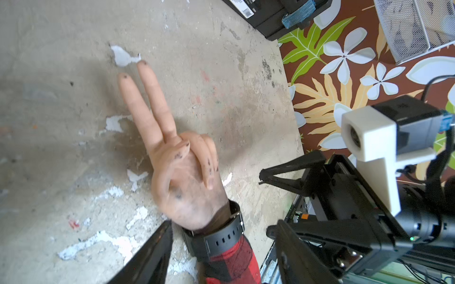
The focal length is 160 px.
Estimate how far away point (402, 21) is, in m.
0.430
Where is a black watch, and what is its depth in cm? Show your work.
Pixel: (206, 246)
Edge pixels: (188, 249), (242, 216)
Size in the image = sqrt((242 - 188)**2 + (249 - 216)**2) = 63 px
Actual size ~ 6.6 cm
Depth = focal length * actual size / size in the image = 160 * 6.6 / 63 = 16.8 cm
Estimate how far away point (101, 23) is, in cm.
16.8
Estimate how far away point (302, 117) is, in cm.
65.8
